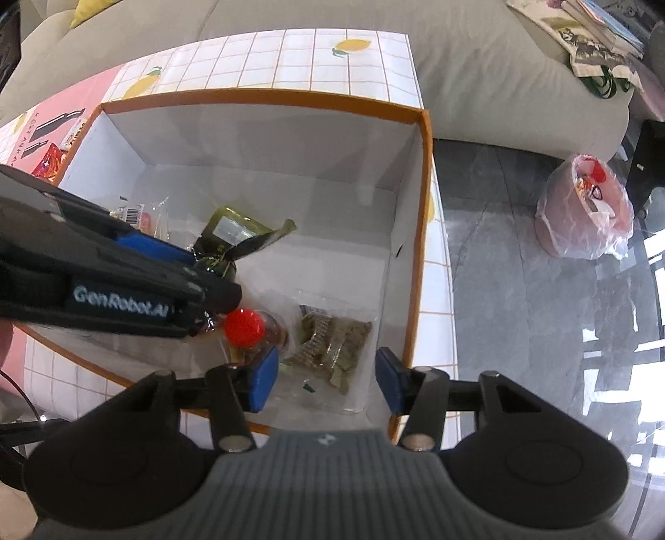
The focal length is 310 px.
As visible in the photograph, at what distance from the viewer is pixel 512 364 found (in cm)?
64.2

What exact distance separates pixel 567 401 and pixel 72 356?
994mm

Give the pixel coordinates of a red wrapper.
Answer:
(48, 160)

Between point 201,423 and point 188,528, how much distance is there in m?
0.240

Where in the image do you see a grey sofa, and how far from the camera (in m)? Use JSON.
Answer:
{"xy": [478, 71], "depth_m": 0.446}

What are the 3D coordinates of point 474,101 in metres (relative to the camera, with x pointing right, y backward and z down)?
(0.295, -0.505, -0.361)

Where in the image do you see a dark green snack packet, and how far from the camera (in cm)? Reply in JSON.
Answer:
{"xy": [233, 245], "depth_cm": 19.7}

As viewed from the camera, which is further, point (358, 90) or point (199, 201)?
point (358, 90)

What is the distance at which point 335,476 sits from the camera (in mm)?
47

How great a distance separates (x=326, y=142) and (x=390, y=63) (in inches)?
9.53

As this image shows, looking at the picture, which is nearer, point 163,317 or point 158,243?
point 163,317

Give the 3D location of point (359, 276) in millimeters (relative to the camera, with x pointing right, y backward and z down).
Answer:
(27, -271, -4)

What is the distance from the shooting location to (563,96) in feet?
1.421

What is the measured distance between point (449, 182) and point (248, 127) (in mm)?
672

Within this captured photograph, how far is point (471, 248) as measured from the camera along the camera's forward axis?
28.02 inches

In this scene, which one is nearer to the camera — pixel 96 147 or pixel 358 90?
pixel 96 147

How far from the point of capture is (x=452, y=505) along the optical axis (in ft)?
0.123

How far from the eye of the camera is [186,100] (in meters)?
0.200

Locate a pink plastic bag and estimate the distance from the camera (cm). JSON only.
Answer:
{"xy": [586, 208], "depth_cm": 47.9}

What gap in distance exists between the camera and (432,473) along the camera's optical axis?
46 mm

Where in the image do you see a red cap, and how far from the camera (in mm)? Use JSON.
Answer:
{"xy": [245, 328], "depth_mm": 167}

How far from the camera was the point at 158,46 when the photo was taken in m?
0.401
